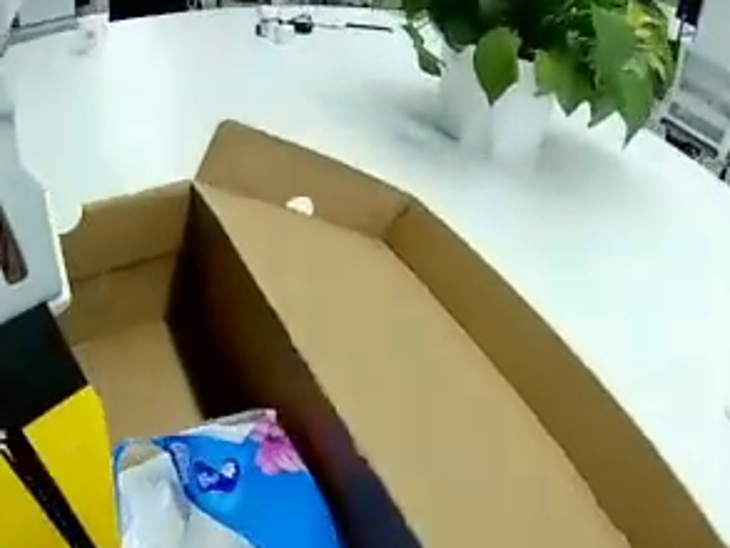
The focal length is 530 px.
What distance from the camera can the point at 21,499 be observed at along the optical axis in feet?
0.286

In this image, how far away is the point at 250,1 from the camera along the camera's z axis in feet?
16.403

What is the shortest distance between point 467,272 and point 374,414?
16.3 centimetres

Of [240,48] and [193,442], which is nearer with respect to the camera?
[193,442]

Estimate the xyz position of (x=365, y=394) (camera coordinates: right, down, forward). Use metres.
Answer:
(0.000, 0.042, 0.180)

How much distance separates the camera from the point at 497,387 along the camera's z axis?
0.263 m

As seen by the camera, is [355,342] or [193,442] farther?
[355,342]

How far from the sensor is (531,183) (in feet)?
1.844

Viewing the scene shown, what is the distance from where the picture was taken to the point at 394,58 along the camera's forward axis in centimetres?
98.1

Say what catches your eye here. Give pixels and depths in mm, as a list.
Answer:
- soft blue tissue pack (222, 534): 125 mm
- white table (708, 272): 488 mm
- potted plant (521, 11): 468 mm
- open cardboard shoe box (509, 472): 195 mm

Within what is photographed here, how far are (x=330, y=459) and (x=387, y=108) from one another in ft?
1.988

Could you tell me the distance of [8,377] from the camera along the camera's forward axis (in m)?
0.094

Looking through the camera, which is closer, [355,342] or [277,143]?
[355,342]

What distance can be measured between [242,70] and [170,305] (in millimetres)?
615

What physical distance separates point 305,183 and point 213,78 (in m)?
0.549

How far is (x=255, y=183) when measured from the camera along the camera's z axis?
0.973ft

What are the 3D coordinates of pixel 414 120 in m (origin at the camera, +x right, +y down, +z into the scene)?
(0.067, -0.203, 0.669)

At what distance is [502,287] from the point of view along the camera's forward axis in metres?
0.297
